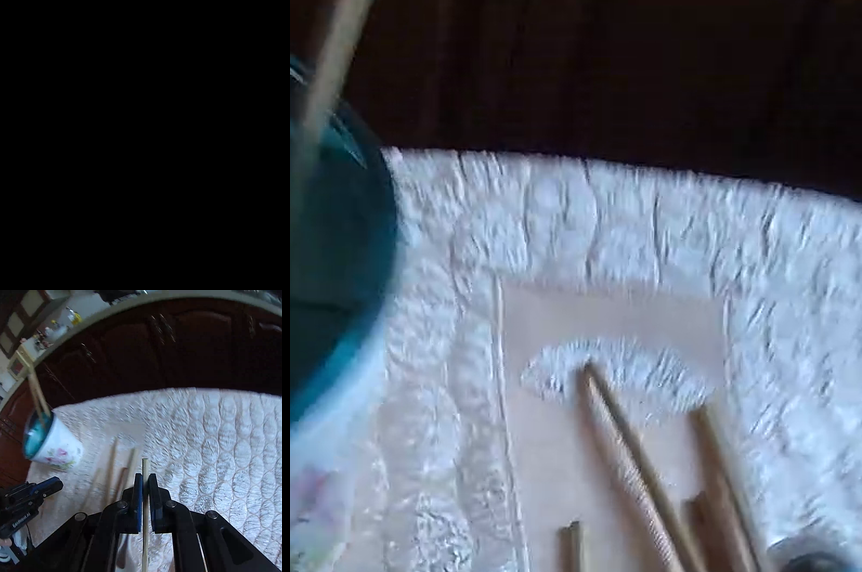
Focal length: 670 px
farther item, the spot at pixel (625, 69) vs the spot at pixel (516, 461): the spot at pixel (625, 69)
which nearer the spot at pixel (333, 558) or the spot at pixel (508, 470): the spot at pixel (333, 558)
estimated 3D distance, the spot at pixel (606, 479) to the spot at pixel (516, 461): 3 centimeters
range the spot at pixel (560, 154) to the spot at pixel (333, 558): 68 centimeters
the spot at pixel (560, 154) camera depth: 81 centimeters
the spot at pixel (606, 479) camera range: 24 centimeters
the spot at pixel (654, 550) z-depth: 22 centimeters
